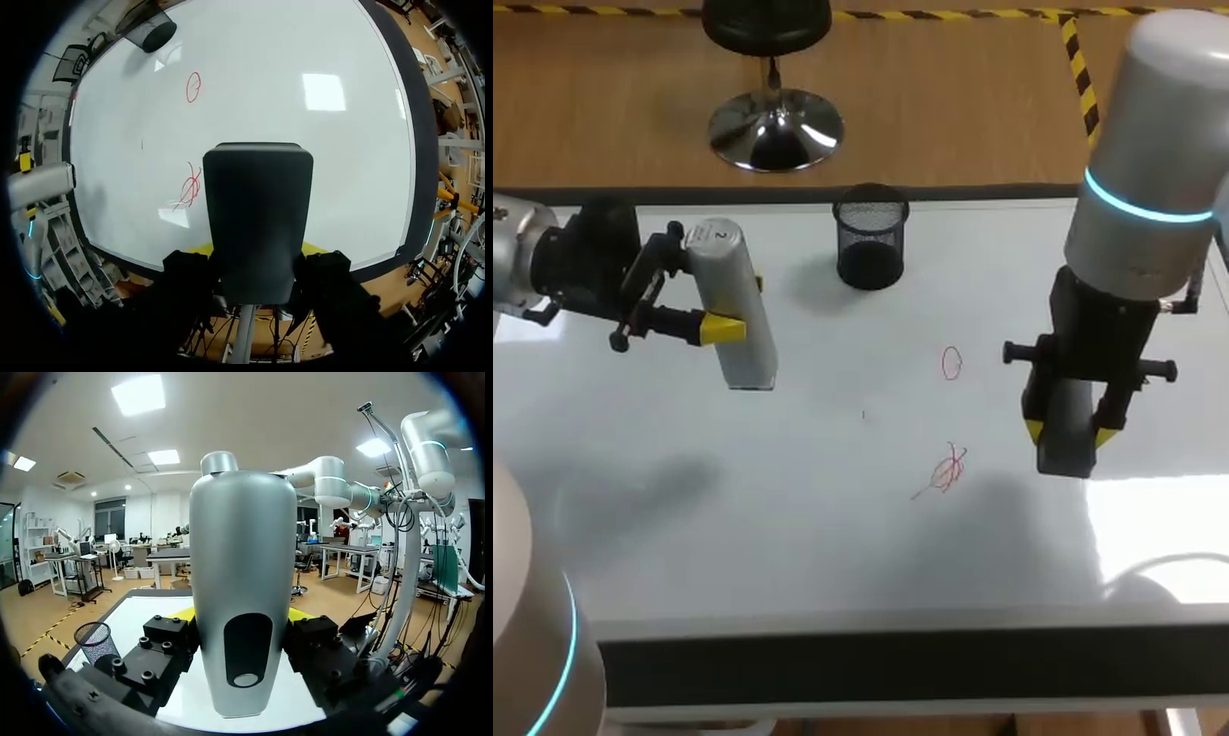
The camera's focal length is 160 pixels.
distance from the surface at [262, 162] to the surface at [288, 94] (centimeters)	15.3
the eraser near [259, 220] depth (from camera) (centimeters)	7.7
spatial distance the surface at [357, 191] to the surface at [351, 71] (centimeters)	17.6
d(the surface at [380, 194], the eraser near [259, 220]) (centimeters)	21.5
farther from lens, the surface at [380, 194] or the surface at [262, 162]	surface at [380, 194]
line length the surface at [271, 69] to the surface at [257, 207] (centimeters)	18.7
